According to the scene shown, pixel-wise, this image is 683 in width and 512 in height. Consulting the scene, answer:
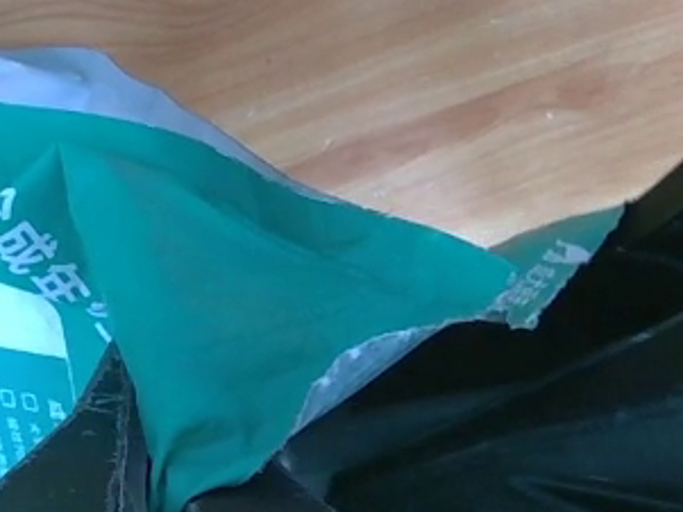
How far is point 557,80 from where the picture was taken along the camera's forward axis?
1.244 ft

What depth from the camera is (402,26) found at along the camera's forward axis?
36.3cm

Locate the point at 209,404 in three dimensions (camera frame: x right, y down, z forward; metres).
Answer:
(-0.014, 0.015, 0.101)

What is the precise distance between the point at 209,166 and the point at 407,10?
22.3 cm

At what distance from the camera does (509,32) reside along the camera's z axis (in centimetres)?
37.2

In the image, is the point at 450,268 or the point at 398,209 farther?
the point at 398,209

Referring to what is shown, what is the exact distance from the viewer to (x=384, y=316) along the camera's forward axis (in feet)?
0.421

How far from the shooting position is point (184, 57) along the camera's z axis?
34.9cm

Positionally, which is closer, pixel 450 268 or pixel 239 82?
pixel 450 268

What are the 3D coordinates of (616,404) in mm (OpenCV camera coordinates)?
(37, 20, 143)

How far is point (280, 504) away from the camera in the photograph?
0.282 ft

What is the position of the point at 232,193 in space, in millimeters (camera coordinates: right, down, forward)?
(-17, -10, 151)

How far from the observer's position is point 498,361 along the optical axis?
164mm

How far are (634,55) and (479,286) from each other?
26.5cm

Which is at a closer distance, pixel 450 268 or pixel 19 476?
pixel 19 476

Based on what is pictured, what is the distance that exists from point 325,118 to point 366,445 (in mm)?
221

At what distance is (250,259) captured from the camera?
0.433 feet

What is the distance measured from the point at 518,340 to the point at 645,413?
0.096 ft

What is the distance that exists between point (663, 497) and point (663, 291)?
0.114 feet

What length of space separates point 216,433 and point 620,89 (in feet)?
1.042

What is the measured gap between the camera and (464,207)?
383mm

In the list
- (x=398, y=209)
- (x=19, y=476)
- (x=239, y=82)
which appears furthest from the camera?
(x=398, y=209)

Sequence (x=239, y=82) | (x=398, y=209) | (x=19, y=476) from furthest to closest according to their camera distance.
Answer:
1. (x=398, y=209)
2. (x=239, y=82)
3. (x=19, y=476)
